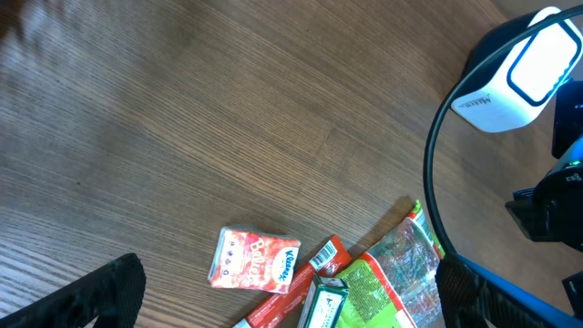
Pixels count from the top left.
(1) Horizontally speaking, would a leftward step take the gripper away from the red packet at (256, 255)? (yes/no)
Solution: no
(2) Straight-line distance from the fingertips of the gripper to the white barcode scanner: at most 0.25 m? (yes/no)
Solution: no
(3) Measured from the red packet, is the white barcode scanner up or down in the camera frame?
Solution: up
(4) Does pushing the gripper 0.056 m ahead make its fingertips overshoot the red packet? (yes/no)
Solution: no
